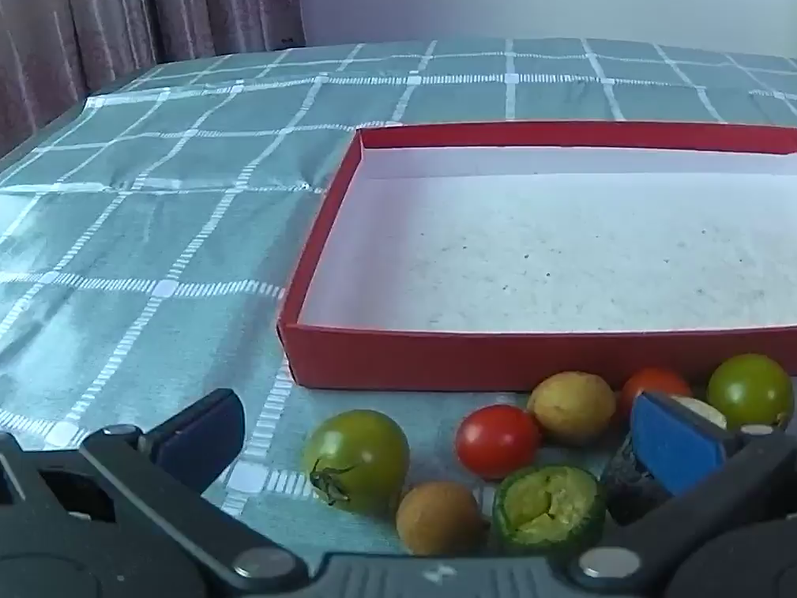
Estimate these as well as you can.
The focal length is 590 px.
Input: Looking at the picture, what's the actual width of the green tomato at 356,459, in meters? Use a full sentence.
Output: Side to side, the width of the green tomato at 356,459 is about 0.034 m.
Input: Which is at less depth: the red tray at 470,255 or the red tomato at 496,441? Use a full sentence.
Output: Measured from the camera, the closer of the red tray at 470,255 and the red tomato at 496,441 is the red tomato.
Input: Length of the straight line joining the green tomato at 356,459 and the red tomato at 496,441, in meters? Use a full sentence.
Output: The distance of the green tomato at 356,459 from the red tomato at 496,441 is about 0.047 m.
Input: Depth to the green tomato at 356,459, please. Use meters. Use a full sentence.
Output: The z-distance from the camera to the green tomato at 356,459 is 0.174 m.
